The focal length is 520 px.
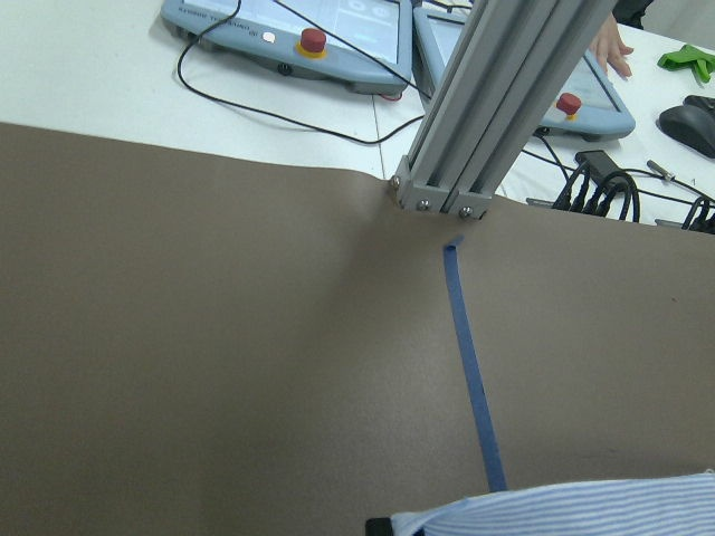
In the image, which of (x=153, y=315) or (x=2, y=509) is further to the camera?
(x=153, y=315)

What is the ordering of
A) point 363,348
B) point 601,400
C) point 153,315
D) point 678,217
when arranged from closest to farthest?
point 153,315 < point 363,348 < point 601,400 < point 678,217

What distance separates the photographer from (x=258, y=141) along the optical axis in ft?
1.77

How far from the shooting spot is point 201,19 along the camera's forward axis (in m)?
0.59

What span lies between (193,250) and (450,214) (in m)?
0.18

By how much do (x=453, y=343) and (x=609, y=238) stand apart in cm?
19.1

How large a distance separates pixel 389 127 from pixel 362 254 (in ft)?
1.05

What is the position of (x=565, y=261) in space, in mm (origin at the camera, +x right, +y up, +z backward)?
(153, 7, -384)

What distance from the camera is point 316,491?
23.8 cm

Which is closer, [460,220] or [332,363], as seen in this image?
[332,363]

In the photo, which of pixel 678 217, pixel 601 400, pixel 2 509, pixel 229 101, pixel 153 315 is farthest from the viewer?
pixel 678 217

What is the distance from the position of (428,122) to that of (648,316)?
0.21 meters

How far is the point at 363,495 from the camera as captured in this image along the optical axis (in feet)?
0.80

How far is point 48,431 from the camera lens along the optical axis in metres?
0.22

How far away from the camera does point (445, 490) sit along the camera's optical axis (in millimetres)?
254

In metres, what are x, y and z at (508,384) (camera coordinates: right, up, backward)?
(0.088, -0.066, -0.303)

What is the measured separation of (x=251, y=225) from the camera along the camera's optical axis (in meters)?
0.33

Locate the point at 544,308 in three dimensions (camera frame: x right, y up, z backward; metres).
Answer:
(0.125, -0.025, -0.348)

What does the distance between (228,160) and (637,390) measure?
1.002 feet

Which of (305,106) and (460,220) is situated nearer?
(460,220)

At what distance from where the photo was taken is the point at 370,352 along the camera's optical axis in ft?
0.96

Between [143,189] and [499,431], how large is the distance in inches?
9.96

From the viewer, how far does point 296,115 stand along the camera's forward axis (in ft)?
1.91
